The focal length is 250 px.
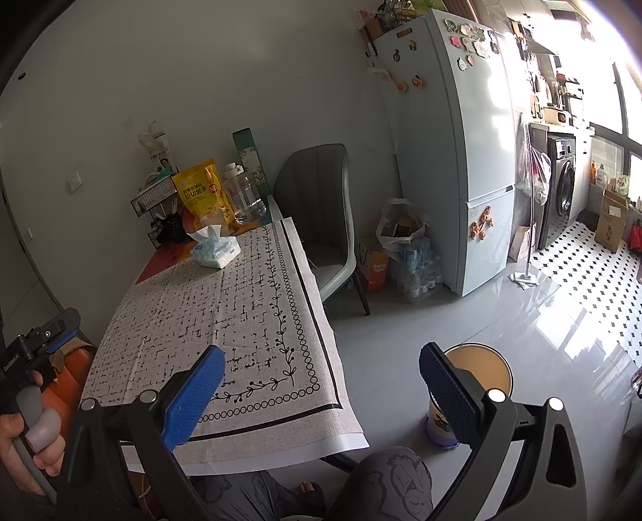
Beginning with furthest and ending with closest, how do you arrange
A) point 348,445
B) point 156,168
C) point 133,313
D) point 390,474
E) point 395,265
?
point 395,265 > point 156,168 > point 133,313 > point 390,474 > point 348,445

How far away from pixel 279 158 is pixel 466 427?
1.284 meters

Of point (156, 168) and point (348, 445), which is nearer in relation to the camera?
point (348, 445)

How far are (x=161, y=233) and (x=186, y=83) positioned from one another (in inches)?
30.42

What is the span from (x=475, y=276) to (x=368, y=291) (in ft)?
2.128

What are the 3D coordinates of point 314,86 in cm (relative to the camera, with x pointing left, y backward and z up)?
(3.3, -97.1, 94.6)

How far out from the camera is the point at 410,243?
46.20 inches

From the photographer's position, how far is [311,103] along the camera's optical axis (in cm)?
101.9

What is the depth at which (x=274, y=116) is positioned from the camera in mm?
1016

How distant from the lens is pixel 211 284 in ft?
1.937

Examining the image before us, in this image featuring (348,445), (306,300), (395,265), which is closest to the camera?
(348,445)

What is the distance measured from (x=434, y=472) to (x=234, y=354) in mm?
846

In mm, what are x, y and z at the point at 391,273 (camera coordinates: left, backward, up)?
(-417, -1411, 10)

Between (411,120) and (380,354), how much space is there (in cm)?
114.9

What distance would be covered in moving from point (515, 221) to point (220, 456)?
5.724 ft

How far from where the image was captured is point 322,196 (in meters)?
1.058

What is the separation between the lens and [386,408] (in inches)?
35.31

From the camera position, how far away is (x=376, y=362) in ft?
3.585

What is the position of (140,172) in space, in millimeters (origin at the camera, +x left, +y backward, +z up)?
(930, -937, 530)

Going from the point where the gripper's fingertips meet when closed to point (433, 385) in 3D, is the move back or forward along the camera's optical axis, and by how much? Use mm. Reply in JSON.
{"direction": "back", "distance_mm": 38}

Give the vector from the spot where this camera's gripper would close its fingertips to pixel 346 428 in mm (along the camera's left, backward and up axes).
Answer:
(-30, -126, -149)

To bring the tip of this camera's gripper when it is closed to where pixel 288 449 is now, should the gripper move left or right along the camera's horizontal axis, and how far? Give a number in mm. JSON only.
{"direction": "left", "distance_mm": 39}

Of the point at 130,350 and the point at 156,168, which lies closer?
the point at 130,350

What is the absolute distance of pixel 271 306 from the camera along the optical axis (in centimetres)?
45.8

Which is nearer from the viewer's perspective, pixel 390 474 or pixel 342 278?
pixel 390 474

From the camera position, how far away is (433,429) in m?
0.647

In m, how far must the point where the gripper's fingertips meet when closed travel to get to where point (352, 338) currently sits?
1.163
